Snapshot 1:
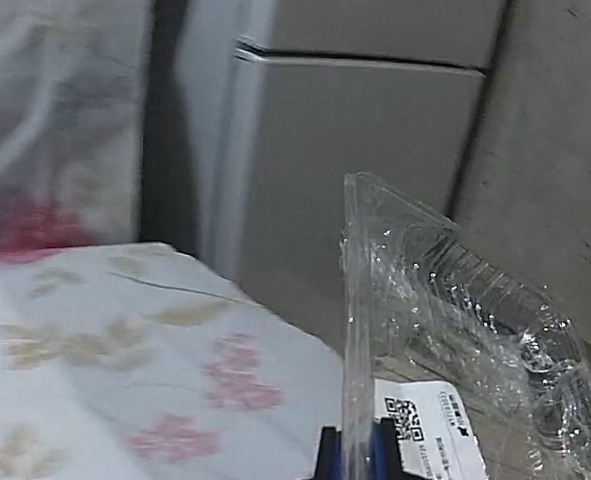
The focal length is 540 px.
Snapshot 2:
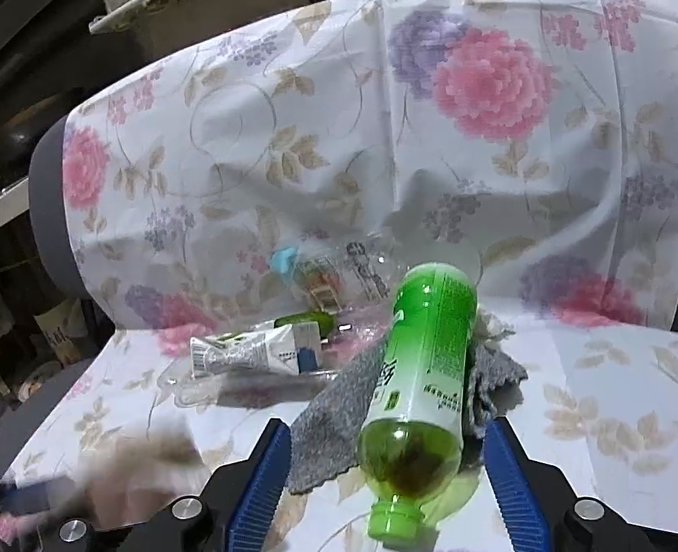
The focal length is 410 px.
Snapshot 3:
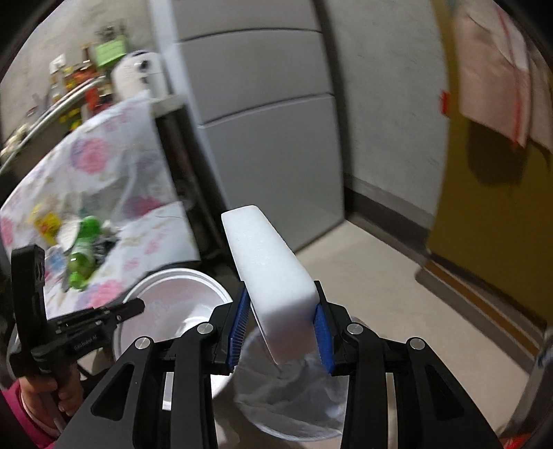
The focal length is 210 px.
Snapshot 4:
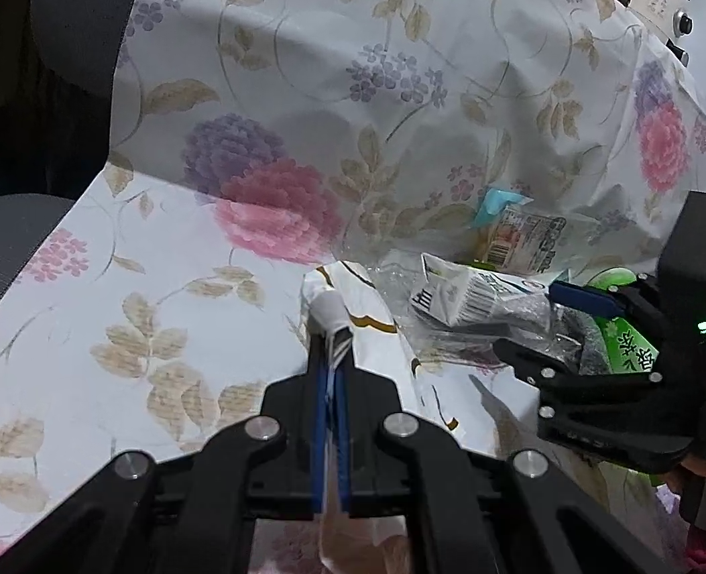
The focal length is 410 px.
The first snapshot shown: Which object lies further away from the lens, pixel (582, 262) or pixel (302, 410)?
pixel (582, 262)
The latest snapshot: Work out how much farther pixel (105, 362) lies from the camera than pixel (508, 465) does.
My estimate is 0.114 metres.
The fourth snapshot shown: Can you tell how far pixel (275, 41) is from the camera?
It's roughly 0.245 metres from the lens.
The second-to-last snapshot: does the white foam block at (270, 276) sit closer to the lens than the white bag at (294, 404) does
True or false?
true
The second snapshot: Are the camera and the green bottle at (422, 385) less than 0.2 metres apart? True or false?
false
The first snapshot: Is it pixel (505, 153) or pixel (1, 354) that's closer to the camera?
Closer: pixel (1, 354)
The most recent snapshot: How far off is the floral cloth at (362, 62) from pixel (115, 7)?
Roughly 0.189 metres.
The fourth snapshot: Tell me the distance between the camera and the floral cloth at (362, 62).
I'd estimate 0.261 metres.
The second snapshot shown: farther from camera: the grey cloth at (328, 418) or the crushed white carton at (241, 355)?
That would be the crushed white carton.
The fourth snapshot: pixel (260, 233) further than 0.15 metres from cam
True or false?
true
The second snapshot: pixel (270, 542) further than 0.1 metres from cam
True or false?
true
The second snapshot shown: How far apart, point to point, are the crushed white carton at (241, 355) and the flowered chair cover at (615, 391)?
~0.307 metres
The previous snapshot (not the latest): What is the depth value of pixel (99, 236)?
The depth is 0.388 metres.
